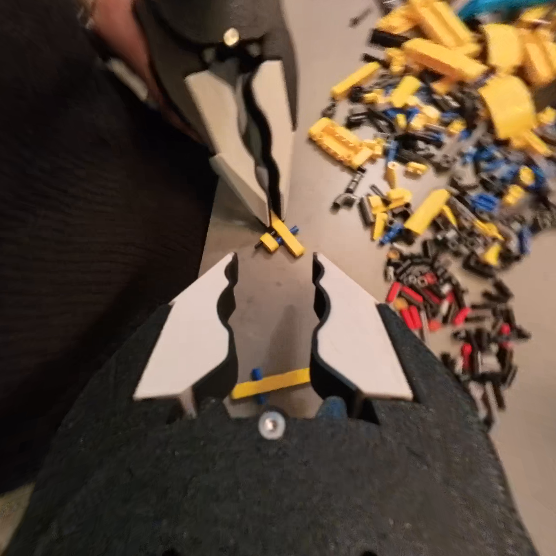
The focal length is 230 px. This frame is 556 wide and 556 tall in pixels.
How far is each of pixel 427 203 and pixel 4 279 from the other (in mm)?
261

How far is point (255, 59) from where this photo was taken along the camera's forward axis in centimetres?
14.6

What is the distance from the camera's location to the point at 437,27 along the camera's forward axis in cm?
22.4

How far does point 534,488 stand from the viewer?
147 millimetres

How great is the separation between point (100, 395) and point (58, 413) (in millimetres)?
117

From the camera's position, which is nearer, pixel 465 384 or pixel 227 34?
pixel 227 34

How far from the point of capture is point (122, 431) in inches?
2.15

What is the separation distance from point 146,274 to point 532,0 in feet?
1.393

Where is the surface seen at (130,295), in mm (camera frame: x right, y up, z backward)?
(-96, -11, -152)

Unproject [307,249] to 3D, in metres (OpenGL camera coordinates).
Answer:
(0.024, 0.023, -0.191)

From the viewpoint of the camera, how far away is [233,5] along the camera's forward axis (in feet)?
0.415

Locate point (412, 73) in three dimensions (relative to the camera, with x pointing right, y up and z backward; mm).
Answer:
(131, 199, -227)

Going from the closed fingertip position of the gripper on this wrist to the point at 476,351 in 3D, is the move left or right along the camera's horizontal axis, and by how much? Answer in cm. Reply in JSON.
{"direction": "right", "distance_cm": 13.7}

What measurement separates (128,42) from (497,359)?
0.311 m

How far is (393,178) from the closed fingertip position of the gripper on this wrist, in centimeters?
12.9

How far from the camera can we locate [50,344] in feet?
0.393

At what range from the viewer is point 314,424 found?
52 millimetres

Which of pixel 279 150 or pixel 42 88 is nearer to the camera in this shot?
pixel 42 88

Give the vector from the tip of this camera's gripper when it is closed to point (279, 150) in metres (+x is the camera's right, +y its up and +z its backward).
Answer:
(0.001, 0.076, -0.013)

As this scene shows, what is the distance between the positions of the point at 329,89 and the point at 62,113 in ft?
0.722

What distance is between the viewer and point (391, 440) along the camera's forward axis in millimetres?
50

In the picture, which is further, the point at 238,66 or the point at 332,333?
the point at 238,66

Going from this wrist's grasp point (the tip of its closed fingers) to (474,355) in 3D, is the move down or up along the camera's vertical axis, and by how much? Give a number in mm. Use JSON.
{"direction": "down", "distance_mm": 67}

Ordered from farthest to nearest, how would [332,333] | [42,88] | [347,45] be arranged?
[347,45] > [42,88] > [332,333]

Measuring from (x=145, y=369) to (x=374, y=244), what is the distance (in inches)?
7.00

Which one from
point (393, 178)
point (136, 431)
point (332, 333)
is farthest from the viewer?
point (393, 178)

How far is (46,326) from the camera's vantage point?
11.8 cm
